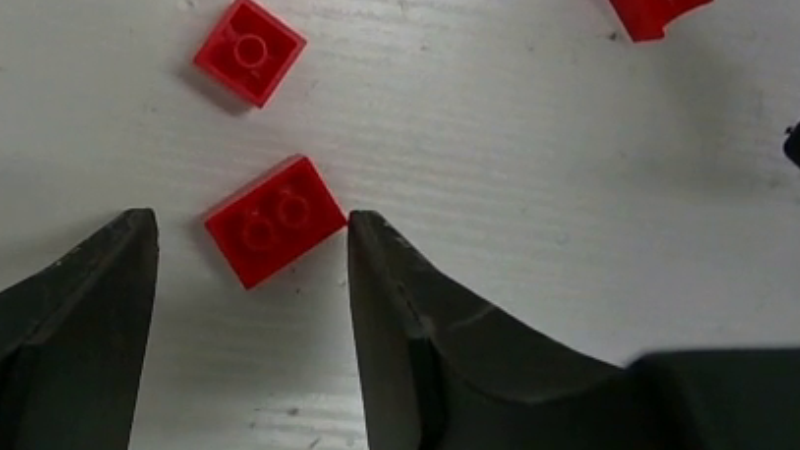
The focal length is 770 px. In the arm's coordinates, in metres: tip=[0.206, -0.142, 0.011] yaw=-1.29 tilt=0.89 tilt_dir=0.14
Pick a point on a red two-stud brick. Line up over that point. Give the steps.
Red two-stud brick: pixel (276, 221)
Spot straight below the gripper: (261, 220)
Error right in the image ≈ 0.003 m
Error up in the image ≈ -0.001 m
Image right, in the arm's axes = (cos(yaw), sin(yaw)) = (cos(-1.29), sin(-1.29)) = (0.277, -0.961)
Image up, in the arm's axes = (-sin(yaw), cos(yaw)) = (0.961, 0.277)
Move = error right · image right + error up · image up = 0.003 · (0.277, -0.961) + (-0.001) · (0.961, 0.277) = (0.000, -0.003) m
New position = tip + move = (0.206, -0.142) + (0.000, -0.003) = (0.206, -0.145) m
Length of the move = √(0.000² + (-0.003)²) = 0.003 m
Lined up to begin with (within 0.02 m)? 0.003 < 0.02, so yes
